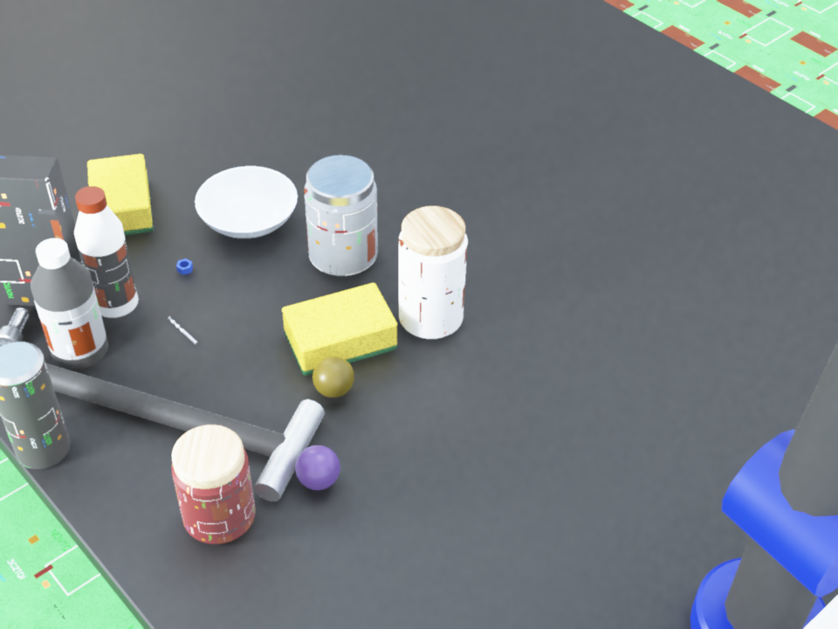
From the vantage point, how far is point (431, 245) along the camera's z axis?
119.7cm

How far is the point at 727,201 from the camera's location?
1.463 meters

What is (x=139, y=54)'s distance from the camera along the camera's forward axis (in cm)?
166.4

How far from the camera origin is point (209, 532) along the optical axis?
3.577ft

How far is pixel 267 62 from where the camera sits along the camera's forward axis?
165.5 cm

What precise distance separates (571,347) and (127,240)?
533mm

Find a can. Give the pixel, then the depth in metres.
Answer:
(30, 407), 1.100 metres

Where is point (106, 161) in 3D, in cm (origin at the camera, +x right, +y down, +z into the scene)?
(-37.9, -18.5, 143.8)

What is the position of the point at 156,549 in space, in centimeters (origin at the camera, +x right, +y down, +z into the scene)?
(-24.4, 21.8, 110.6)

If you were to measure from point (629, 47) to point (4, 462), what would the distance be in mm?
1182

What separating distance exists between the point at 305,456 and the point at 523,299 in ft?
1.122

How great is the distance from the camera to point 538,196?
1.465 m

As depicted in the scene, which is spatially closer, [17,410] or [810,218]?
[17,410]

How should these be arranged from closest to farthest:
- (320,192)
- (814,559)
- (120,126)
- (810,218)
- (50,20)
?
1. (814,559)
2. (320,192)
3. (810,218)
4. (120,126)
5. (50,20)

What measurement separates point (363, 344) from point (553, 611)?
0.351m

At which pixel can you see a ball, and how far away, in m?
(317,467), 1.126 m

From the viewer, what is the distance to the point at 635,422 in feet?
3.999

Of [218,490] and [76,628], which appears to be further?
[76,628]

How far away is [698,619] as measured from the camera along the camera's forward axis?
1028 millimetres
